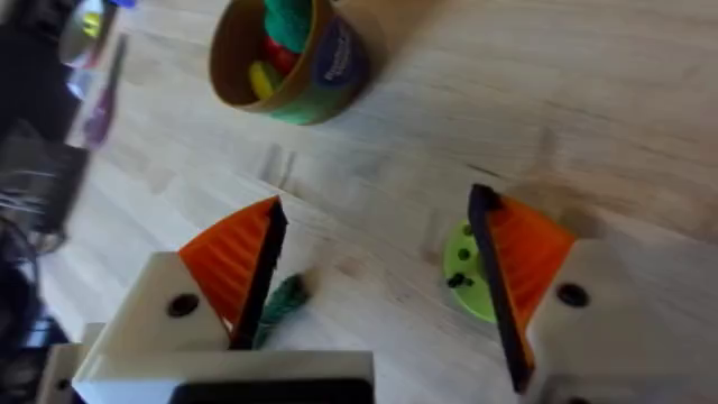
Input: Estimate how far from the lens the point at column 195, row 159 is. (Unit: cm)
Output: 59.7
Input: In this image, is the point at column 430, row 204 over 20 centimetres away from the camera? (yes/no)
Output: yes
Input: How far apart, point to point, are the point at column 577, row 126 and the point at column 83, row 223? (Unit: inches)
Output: 30.0
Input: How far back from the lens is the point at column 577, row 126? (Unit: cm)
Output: 33.2
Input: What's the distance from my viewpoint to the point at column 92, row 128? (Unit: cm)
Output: 79.6
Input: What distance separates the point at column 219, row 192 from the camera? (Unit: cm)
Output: 54.9
